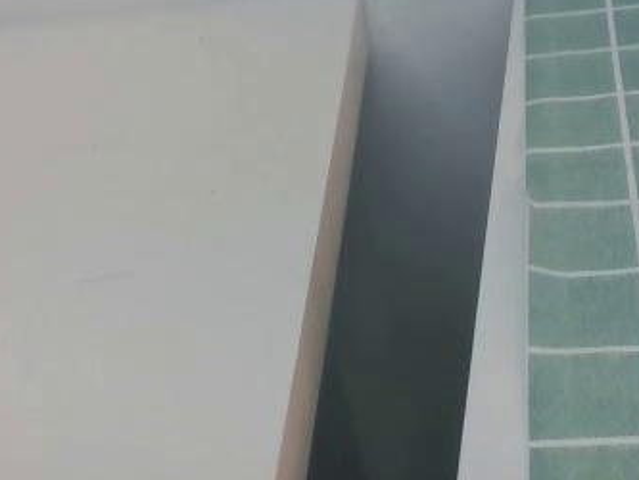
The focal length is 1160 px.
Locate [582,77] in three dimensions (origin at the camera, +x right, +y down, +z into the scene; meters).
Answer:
(0.120, -0.074, 0.536)

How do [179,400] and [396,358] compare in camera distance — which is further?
[396,358]

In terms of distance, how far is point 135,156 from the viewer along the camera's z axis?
1.875ft

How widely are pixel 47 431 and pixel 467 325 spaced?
1.330 ft

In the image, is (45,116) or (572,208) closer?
(572,208)

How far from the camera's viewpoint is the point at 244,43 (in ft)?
2.148

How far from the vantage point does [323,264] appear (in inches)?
19.15

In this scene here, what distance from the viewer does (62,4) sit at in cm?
70.1

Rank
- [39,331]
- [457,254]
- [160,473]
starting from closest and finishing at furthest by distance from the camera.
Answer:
1. [160,473]
2. [39,331]
3. [457,254]

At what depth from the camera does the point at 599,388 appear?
37.3 centimetres

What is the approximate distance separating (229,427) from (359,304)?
0.380 metres

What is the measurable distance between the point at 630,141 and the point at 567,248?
0.077 meters

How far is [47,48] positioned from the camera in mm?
694

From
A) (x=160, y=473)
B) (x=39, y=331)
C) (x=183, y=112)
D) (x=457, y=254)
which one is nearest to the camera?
(x=160, y=473)

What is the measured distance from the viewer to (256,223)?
506 mm

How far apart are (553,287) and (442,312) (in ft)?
1.165

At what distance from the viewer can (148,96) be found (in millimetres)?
621

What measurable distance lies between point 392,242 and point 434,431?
0.165m

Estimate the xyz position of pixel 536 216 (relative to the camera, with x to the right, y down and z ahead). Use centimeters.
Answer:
(8.5, -1.0, 45.4)

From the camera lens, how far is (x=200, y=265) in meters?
0.486

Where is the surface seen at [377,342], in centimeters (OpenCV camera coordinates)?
(3.9, 7.0, 79.4)

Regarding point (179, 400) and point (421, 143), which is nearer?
point (179, 400)

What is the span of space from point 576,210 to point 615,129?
0.060 meters
